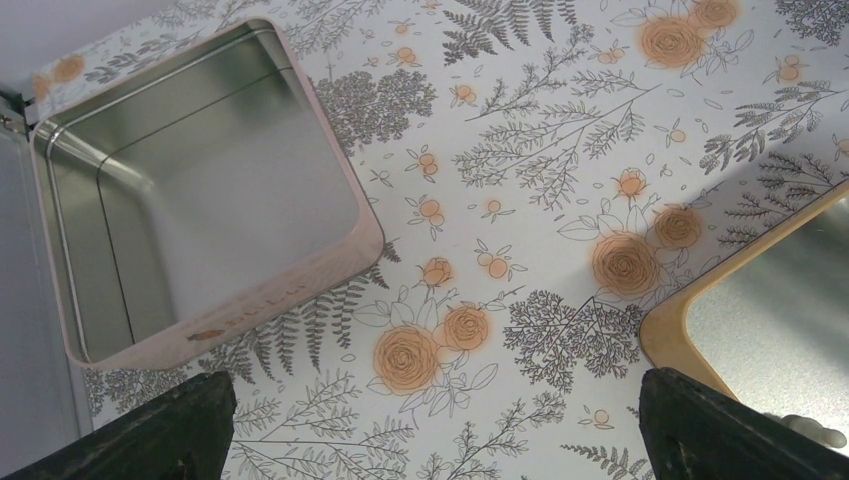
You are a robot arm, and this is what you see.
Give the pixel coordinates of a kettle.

Not in frame

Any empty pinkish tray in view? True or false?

True

